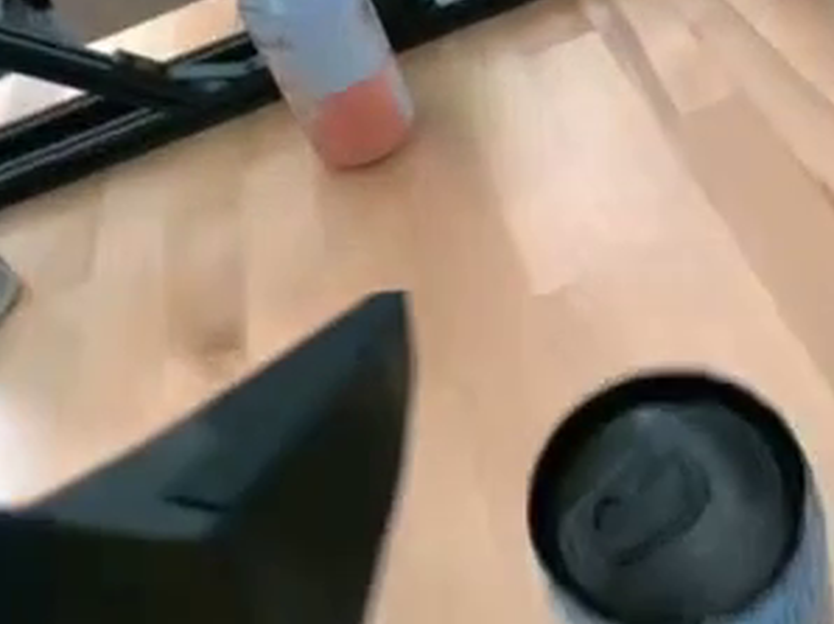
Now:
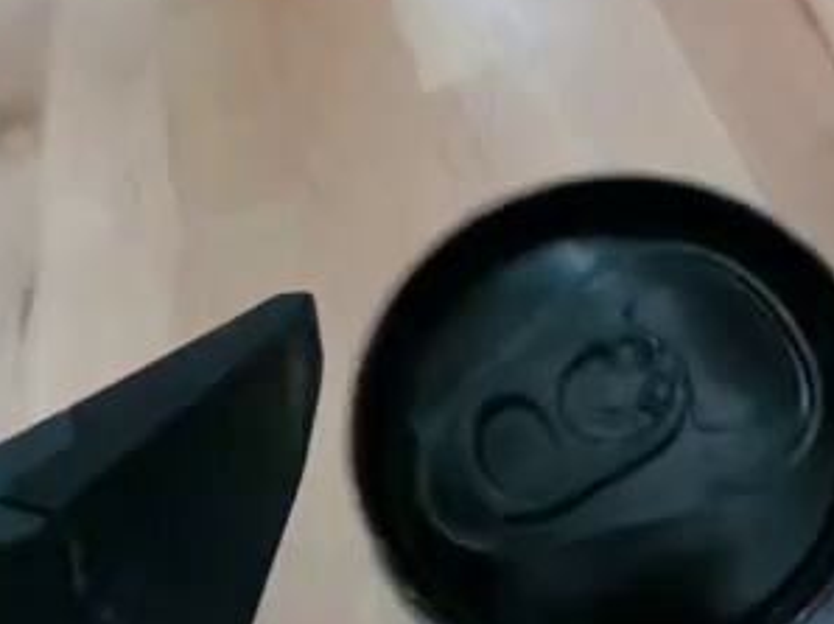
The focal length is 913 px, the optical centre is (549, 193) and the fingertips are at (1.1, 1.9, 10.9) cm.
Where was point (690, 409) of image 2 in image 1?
[710, 496]
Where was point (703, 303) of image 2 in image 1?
[718, 443]
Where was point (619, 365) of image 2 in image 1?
[671, 476]
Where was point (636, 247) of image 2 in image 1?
[681, 415]
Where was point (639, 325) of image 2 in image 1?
[680, 456]
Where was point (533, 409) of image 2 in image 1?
[624, 504]
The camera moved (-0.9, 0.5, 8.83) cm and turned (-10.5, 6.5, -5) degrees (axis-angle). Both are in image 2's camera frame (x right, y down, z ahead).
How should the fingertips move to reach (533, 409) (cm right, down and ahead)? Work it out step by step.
Same point in image 1: (624, 504)
Lens distortion: small
Corrected for the turn = (624, 504) rotated by (10.5, -6.5, 5) degrees = (500, 327)
Parallax in y = 327 − 409 = -82 px
Pixels from centre = 327 − 193 = 134 px
Depth = (focal length × move down − pixels from centre × move ahead) / parallax = (913 × 0.5 − 134 × 8.83) / (-82) = (456.5 − 1183.22) / (-82) = -726.72 / (-82) = 8.9 cm
Right of the camera = (x − centre x) × depth / focal length = (533 − 549) × 8.9 / 913 = -0.2 cm
Down from the camera = (y − centre y) × depth / focal length = (409 − 193) × 8.9 / 913 = 2.1 cm
From the fingertips = (right, down, depth) − fingertips = (-0.2, 2.1, 8.9) − (1.1, 1.9, 10.9) = (-1.3, 0.2, -2.0) cm
Between the fingers? yes
